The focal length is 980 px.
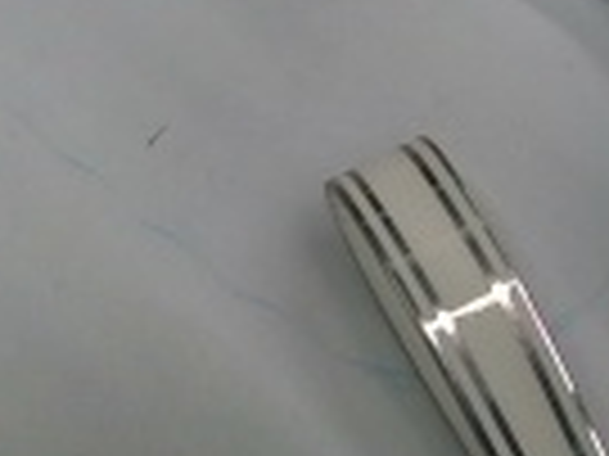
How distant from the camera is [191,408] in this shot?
15.4cm

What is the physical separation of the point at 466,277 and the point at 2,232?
3.14 inches

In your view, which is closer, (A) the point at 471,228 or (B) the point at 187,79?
(A) the point at 471,228

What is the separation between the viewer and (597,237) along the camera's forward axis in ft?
0.538

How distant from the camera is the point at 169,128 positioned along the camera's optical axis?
0.570 ft

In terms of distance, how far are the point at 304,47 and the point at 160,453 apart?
0.252 feet

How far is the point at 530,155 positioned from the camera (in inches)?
6.69

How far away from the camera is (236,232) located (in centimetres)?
16.6

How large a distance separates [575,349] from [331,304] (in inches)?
1.54

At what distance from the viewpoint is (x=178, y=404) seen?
0.155 meters

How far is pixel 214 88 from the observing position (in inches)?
6.96

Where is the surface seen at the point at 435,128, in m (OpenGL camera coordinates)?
(0.023, 0.017, -0.172)

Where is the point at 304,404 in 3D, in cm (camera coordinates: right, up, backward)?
(0.0, -2.8, -15.4)

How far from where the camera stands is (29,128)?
17.4 centimetres

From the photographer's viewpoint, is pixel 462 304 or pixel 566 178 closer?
pixel 462 304

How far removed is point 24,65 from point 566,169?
98 millimetres

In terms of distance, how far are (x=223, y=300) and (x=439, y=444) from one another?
4.2cm

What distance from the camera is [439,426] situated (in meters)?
0.152

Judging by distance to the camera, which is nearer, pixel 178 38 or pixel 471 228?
pixel 471 228

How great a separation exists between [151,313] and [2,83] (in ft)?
0.175

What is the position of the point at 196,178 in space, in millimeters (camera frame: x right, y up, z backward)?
(-19, 8, -170)
